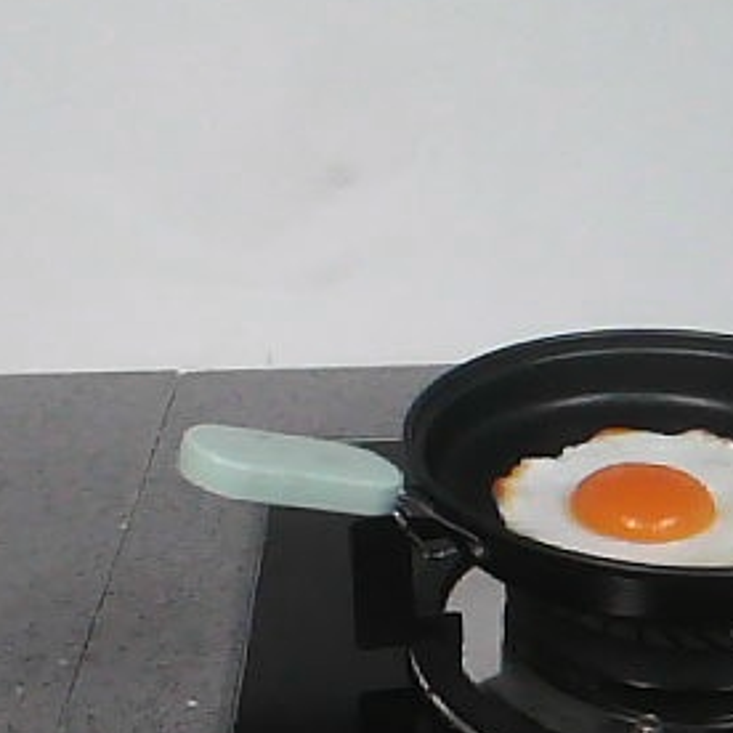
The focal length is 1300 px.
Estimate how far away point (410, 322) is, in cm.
69.0
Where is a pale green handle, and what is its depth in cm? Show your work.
Pixel: (240, 463)
Edges: (179, 454), (400, 487)
Size in pixels = √((400 − 179)² + (487 − 454)²) = 223 px
True size ≈ 6.2 cm
Depth = focal length × true size / size in pixels = 1300 × 6.2 / 223 = 36.1 cm
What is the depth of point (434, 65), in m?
0.62
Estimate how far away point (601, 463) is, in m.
0.42
